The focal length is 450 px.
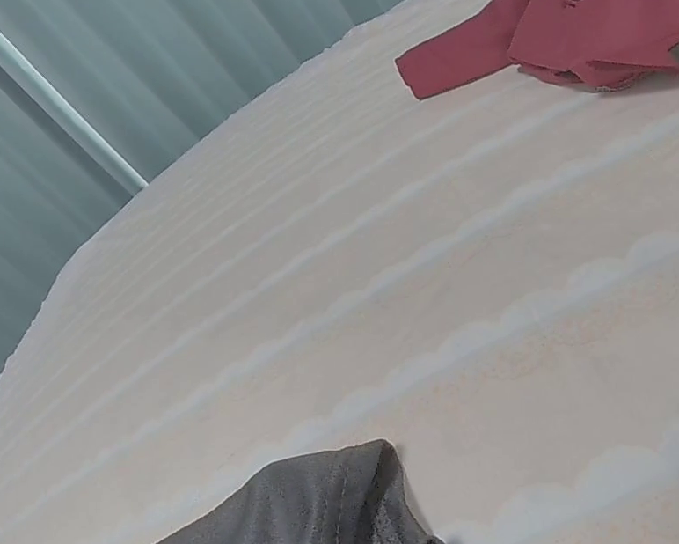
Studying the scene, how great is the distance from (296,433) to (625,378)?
0.142 metres

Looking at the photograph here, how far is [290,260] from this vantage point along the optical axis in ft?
1.104

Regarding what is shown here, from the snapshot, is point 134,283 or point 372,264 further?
point 134,283

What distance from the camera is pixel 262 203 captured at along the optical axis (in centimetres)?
47.7

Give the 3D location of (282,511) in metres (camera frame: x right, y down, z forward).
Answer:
(-0.023, 0.085, 0.150)

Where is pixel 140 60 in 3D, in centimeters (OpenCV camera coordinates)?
(-60.1, -66.5, 136.3)

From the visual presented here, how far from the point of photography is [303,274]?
30.9cm

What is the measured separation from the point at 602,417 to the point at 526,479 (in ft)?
0.105

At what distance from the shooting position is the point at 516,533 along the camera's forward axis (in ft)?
0.370

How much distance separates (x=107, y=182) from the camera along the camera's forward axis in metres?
1.544

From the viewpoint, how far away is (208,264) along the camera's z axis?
1.464ft

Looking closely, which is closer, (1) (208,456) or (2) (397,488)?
(2) (397,488)

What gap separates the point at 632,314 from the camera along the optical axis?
0.474ft

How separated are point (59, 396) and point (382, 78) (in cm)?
54.3

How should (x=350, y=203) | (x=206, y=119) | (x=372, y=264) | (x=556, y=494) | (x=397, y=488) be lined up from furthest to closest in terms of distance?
(x=206, y=119) > (x=350, y=203) > (x=372, y=264) > (x=397, y=488) > (x=556, y=494)

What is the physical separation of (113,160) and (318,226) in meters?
1.407

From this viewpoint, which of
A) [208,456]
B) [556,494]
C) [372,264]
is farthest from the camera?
[372,264]

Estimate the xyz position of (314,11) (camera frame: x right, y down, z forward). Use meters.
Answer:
(-0.087, -0.783, 1.353)

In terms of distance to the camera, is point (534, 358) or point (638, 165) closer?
point (534, 358)

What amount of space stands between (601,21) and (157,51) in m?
1.417

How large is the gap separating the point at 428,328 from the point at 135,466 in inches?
8.53

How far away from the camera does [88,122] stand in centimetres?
143.2

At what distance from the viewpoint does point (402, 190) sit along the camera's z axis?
0.314 metres
